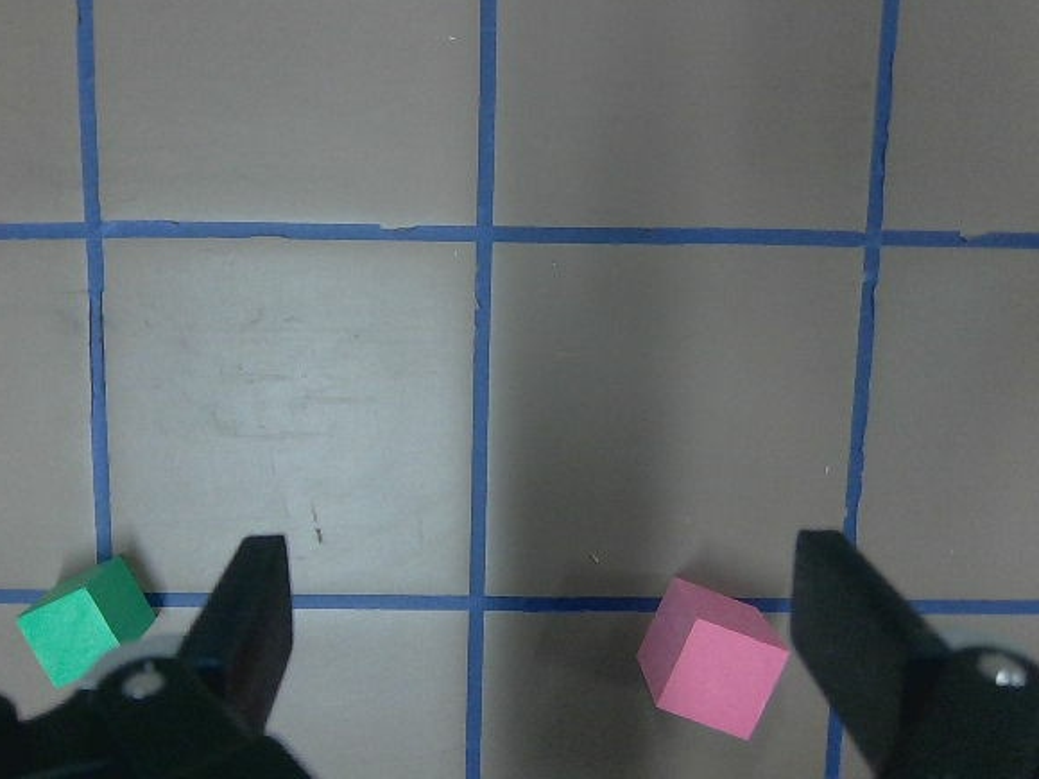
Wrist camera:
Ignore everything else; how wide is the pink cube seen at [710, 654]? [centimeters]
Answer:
around 7.9 centimeters
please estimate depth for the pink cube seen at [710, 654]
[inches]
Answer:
around 18.8 inches
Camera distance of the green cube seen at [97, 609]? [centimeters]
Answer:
around 48.2 centimeters
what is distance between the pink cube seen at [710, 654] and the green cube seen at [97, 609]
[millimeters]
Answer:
around 353 millimeters
